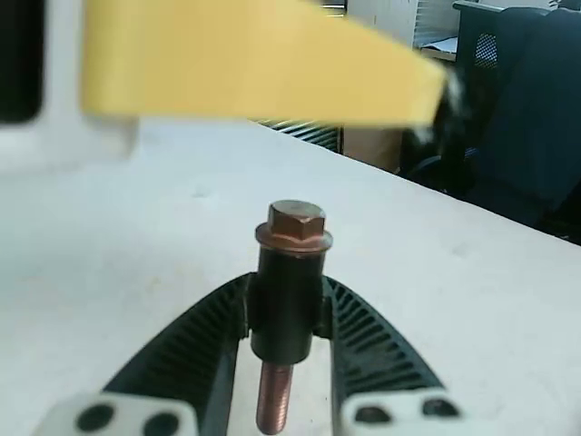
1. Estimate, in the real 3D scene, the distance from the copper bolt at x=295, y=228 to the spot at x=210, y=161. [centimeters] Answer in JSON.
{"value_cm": 40.4}
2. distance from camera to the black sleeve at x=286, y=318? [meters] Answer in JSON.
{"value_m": 0.123}
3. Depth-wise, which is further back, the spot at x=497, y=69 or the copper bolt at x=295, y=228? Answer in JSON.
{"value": "spot at x=497, y=69"}
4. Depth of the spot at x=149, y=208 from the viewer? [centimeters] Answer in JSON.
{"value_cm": 39.8}
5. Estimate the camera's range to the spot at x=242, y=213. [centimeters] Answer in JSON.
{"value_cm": 40.2}
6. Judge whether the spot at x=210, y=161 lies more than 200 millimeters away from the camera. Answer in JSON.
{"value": true}
